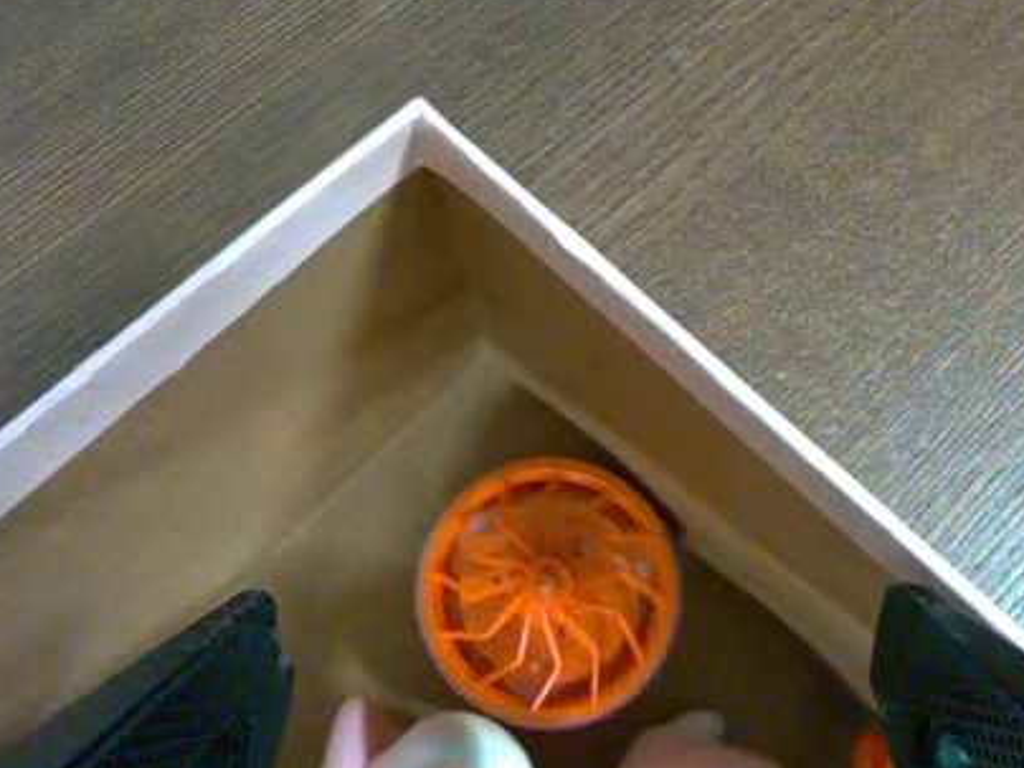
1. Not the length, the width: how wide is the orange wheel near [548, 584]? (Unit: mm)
51
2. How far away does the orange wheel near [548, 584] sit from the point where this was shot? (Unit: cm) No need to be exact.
16
